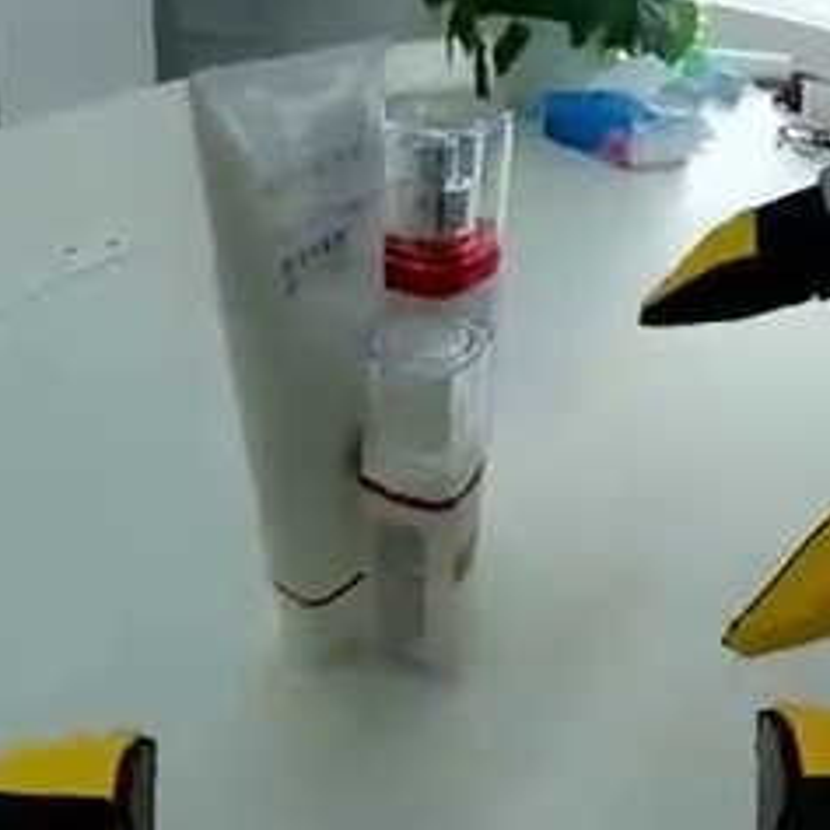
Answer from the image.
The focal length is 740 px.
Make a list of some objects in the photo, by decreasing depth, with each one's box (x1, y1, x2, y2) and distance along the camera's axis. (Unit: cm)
- blue plastic package: [543, 88, 704, 168]; 72.4 cm
- white squeeze tube: [189, 46, 385, 651]; 15.2 cm

